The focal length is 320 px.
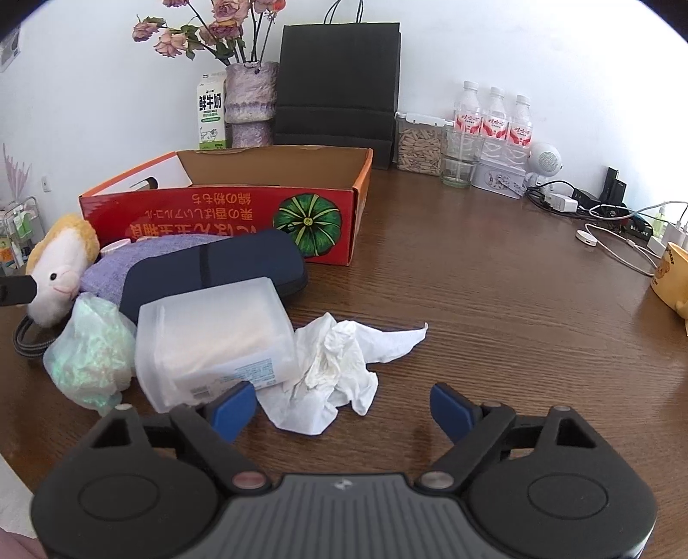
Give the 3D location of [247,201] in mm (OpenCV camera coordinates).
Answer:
(-85, -95, 257)

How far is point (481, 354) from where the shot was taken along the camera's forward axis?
0.670 feet

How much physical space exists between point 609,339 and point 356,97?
59.0 centimetres

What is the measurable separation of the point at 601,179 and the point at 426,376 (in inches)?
31.48

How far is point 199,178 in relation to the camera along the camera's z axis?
1.572ft

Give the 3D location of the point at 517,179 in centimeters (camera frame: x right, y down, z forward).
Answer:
(34.3, -26.1, 52.8)

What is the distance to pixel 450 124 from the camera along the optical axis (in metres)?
0.532

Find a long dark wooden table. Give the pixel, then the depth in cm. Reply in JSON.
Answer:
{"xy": [494, 275], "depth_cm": 29.2}

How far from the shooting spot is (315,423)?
148 mm

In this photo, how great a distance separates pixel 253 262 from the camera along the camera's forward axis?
22.0 centimetres

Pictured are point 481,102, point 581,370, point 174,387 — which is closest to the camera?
point 174,387

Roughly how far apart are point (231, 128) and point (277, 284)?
0.662 m

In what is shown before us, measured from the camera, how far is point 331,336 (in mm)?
166

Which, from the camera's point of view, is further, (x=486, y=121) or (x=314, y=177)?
(x=486, y=121)

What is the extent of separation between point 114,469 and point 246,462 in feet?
0.100

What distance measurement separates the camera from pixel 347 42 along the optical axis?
46.9 cm

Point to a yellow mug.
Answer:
(673, 280)

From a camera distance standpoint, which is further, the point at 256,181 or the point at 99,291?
the point at 256,181

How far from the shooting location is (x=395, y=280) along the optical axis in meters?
0.272
